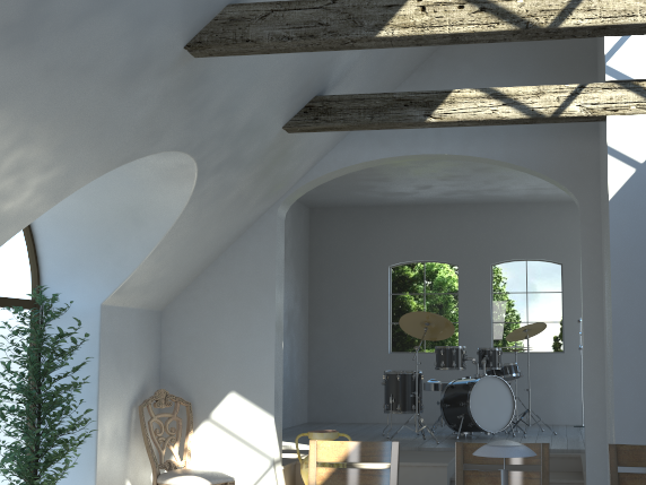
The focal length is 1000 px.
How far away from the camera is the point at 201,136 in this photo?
259 inches

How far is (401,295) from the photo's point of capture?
1367 centimetres

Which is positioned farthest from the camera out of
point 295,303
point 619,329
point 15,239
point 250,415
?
point 295,303

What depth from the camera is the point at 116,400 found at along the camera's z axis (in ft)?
26.0

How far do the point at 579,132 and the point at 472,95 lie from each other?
1.48m

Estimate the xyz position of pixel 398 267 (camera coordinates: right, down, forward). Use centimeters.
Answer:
(104, 34, 1373)

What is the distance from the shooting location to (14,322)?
7508 millimetres

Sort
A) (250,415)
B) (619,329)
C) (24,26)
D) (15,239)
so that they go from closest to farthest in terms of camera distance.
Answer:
(24,26), (619,329), (15,239), (250,415)

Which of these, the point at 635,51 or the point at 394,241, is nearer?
the point at 635,51

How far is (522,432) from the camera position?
38.4ft

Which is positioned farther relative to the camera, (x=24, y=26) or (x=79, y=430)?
(x=79, y=430)

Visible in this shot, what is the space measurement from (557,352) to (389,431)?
3.19 meters

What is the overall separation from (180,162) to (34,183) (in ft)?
4.68

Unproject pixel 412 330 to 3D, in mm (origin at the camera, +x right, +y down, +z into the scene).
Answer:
(1003, 982, 11131)

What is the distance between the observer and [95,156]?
5808mm

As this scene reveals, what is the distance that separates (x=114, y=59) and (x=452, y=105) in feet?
9.26

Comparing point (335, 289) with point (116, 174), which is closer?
point (116, 174)

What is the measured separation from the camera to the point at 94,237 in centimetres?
763

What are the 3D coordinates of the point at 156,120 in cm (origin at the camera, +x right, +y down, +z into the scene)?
(-97, -72, 597)

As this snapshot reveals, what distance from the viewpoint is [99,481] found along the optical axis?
25.0 feet

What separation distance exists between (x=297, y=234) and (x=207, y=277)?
465 centimetres

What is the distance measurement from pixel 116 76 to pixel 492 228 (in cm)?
878

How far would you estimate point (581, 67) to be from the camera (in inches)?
323
